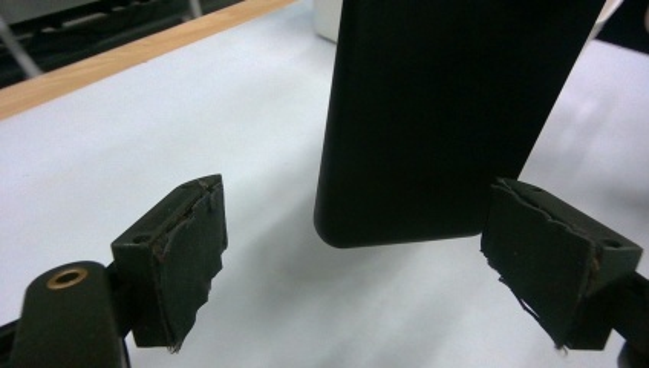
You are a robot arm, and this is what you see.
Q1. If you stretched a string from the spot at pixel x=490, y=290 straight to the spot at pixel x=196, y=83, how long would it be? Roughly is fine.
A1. about 32 centimeters

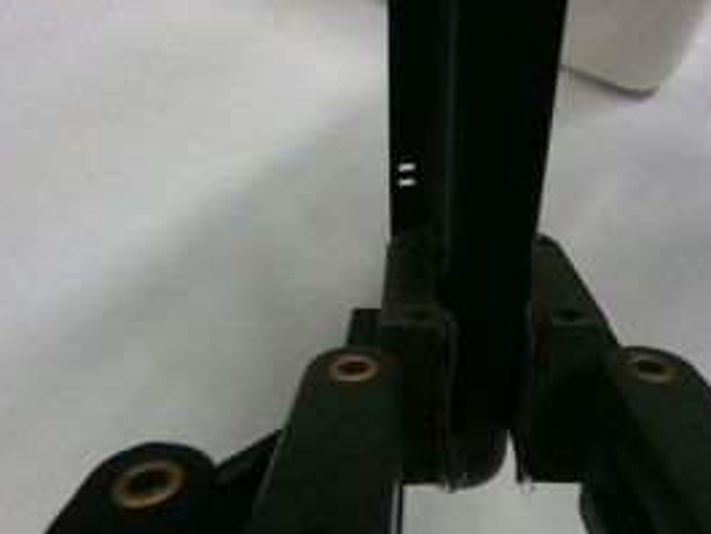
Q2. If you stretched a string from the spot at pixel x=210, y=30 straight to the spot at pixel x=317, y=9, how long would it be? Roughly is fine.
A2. about 6 centimeters

